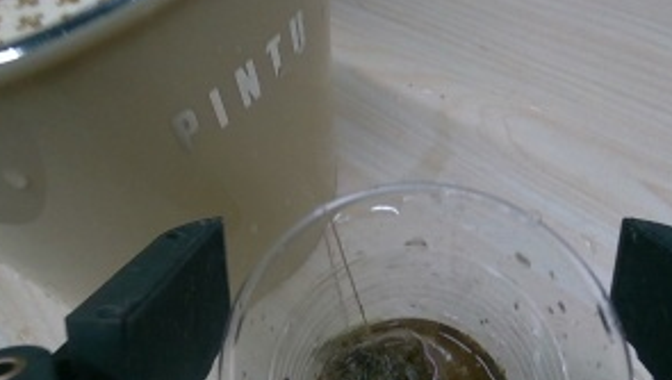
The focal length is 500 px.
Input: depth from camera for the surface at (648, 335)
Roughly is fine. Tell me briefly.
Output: The camera depth at the surface at (648, 335) is 8 cm.
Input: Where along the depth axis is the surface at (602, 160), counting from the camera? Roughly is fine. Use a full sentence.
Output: The surface at (602, 160) appears at a camera distance of 22 cm.
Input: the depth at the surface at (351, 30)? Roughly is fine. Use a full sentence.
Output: Looking through the camera, the surface at (351, 30) is about 30 cm away.
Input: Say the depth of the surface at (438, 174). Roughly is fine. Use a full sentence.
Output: The range from the camera to the surface at (438, 174) is 22 cm.
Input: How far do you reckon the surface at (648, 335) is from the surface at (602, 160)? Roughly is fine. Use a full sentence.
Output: The surface at (648, 335) and the surface at (602, 160) sit about 16 cm from each other.
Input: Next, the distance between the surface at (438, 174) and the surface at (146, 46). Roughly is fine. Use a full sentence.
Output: The surface at (146, 46) lies at a distance from the surface at (438, 174) of about 15 cm.
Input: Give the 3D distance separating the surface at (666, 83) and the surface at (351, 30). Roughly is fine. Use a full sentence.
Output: The surface at (666, 83) and the surface at (351, 30) sit about 18 cm from each other.
